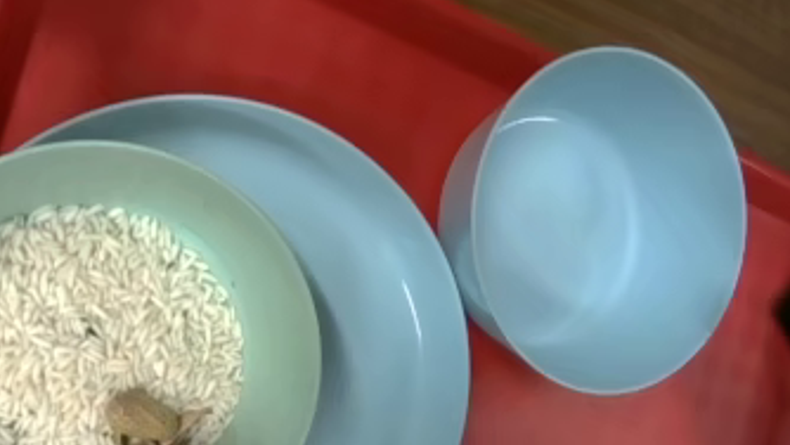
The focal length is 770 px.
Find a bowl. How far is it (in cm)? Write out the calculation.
Position in the image: (594, 211)
Edges: (491, 335), (715, 111)
Span in pixels = √((715 − 491)² + (335 − 111)²) = 317 px
Physical span ≈ 11.8 cm
Distance from the camera = focal length × physical span / span in pixels = 770 × 11.8 / 317 = 28.7 cm
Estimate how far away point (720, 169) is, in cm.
28.5
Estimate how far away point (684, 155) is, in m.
0.293
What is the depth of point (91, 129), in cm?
22.3
